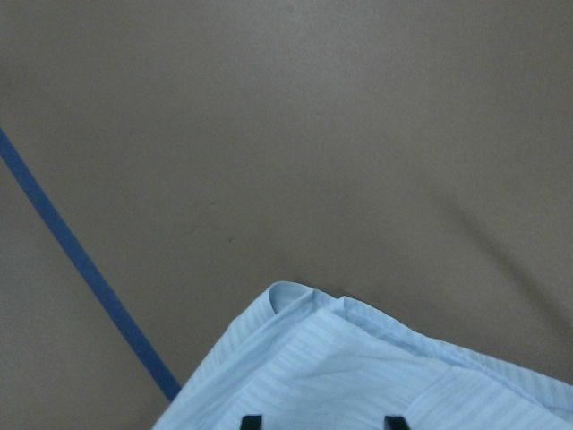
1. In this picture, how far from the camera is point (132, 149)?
22.5 centimeters
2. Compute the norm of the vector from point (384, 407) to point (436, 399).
2.4 centimeters
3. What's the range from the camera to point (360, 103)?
20.3 centimeters
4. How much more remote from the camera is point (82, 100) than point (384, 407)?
4.1 centimeters
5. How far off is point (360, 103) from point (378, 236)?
6.6 centimeters
